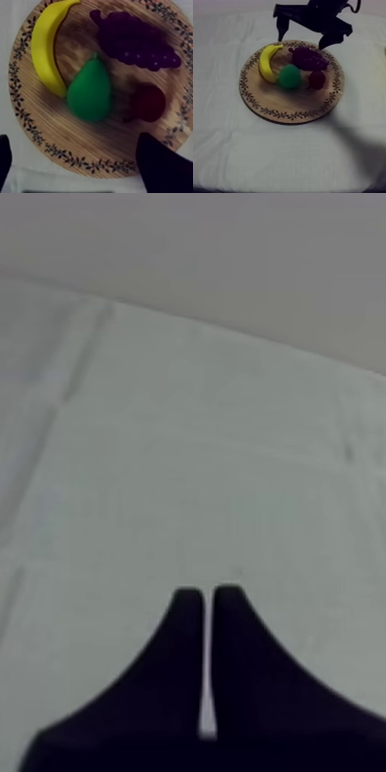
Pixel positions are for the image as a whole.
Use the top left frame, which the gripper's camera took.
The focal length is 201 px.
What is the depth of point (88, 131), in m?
0.298
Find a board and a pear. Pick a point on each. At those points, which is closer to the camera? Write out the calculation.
Board: at (109, 139), depth: about 29.0 cm
Pear: at (89, 94), depth: about 24.0 cm
Depths: 24.0 < 29.0
Answer: pear
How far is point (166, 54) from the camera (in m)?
0.219
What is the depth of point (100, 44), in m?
0.246
